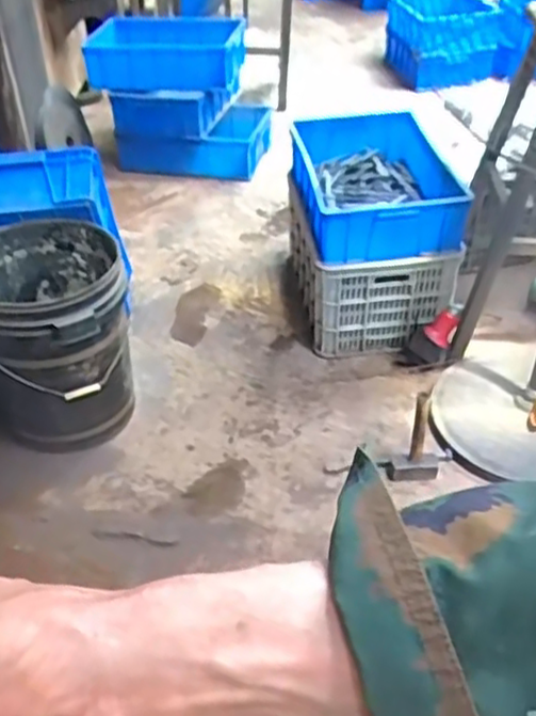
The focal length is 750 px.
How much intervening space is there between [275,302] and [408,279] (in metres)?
0.547

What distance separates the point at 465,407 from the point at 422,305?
0.352 m

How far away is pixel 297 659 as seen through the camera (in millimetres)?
252

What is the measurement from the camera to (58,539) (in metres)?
1.521

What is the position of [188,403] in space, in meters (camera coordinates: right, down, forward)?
(-0.210, 0.120, 1.967)

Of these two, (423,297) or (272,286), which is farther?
(272,286)

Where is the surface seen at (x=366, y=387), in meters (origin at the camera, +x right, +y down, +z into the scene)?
(0.254, 0.078, 1.966)

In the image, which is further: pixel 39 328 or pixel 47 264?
pixel 47 264

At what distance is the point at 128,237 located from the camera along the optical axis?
2593 millimetres

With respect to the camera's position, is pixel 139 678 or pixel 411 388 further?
pixel 411 388

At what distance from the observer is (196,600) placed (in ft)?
0.818

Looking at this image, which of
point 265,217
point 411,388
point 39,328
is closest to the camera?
point 39,328

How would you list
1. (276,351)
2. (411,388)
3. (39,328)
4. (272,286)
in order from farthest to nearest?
1. (272,286)
2. (276,351)
3. (411,388)
4. (39,328)

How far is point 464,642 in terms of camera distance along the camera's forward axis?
248mm

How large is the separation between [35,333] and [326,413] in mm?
749

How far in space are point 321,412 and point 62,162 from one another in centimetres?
87.5

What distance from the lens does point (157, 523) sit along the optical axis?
158.2 cm

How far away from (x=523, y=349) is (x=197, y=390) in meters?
0.884

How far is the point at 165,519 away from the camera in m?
1.590

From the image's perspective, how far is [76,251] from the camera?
1.813 metres

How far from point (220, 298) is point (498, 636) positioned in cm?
215.0

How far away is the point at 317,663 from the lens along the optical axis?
25.3cm

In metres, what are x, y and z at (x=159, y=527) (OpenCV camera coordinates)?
(-0.229, 0.358, 1.571)
